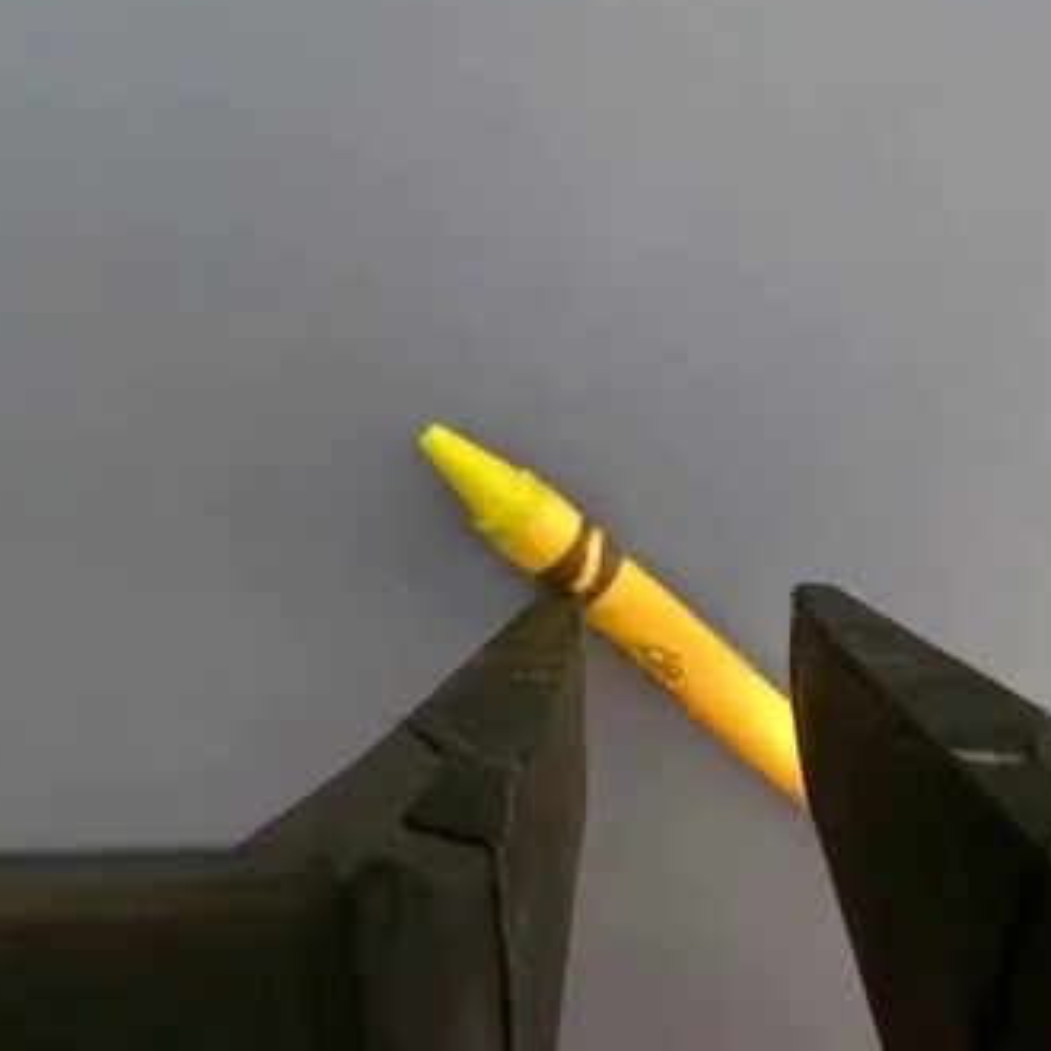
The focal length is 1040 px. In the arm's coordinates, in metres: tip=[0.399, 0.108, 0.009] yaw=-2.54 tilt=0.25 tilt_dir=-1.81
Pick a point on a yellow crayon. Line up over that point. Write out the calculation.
Yellow crayon: at (619, 622)
Going straight down, the gripper lands at: (652, 617)
Error right in the picture ~ -0.004 m
Error up in the picture ~ -0.001 m
Picture right, in the arm's axes = (cos(yaw), sin(yaw)) = (cos(-2.54), sin(-2.54)) = (-0.824, -0.566)
Picture up, in the arm's axes = (-sin(yaw), cos(yaw)) = (0.566, -0.824)
Move = error right * picture right + error up * picture up = -0.004 * (-0.824, -0.566) + (-0.001) * (0.566, -0.824) = (0.003, 0.003) m
Target = tip + move = (0.399, 0.108) + (0.003, 0.003) = (0.402, 0.111) m
Length of the move = sqrt(0.003**2 + 0.003**2) = 0.004 m
Lined up before moving (within 0.02 m)? 0.004 < 0.02, so yes
